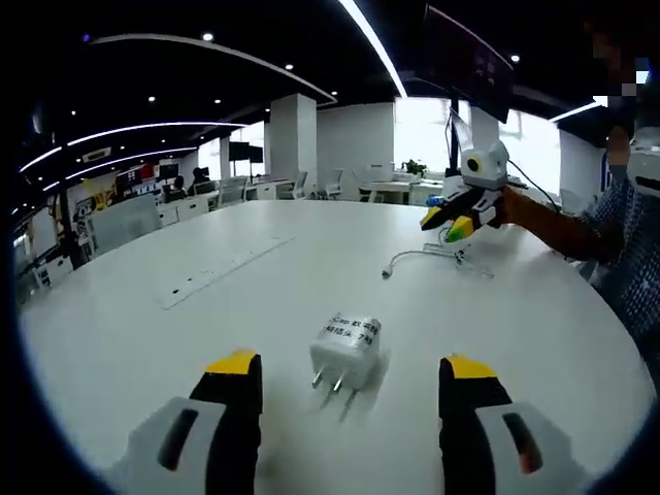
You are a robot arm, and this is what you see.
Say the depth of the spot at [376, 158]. About 456.2cm.
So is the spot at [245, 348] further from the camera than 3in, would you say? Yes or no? Yes.
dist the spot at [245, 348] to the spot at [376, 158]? About 501.0cm.
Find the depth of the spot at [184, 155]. About 528.6cm.
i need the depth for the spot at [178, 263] About 31.7cm.
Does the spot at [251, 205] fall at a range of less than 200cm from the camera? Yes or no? Yes.
